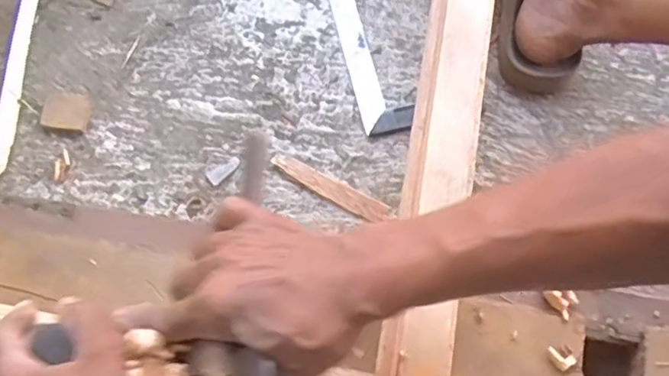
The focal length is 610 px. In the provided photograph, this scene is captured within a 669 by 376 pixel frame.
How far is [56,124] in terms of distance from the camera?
0.651m

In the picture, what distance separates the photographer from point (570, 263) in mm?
301

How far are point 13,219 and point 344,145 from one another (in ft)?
1.079

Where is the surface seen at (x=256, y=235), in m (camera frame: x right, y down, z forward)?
(-0.048, 0.030, 0.380)

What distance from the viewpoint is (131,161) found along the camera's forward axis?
0.650 meters

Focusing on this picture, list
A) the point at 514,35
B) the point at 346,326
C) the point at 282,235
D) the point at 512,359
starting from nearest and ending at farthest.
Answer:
the point at 346,326 < the point at 282,235 < the point at 512,359 < the point at 514,35

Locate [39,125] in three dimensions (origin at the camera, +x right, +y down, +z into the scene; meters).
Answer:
(-0.319, -0.067, 0.662)

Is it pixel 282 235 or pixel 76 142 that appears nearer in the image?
pixel 282 235

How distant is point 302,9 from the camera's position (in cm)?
71.2

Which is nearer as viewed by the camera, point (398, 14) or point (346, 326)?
point (346, 326)

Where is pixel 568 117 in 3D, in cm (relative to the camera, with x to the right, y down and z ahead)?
(25.1, -7.6, 65.8)

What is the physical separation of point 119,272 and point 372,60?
0.347 m

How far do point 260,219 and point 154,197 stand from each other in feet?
0.910

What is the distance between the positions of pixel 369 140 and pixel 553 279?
361mm

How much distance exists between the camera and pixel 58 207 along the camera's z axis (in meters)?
0.587

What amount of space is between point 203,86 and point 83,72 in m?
0.138

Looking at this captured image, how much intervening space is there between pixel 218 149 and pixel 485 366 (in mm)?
342

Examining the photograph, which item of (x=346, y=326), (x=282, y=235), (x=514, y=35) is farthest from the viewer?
(x=514, y=35)

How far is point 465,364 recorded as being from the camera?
52.1cm

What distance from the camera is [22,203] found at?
58.8cm

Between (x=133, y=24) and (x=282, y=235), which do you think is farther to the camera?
(x=133, y=24)

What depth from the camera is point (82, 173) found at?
647mm

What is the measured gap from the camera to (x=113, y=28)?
0.704m
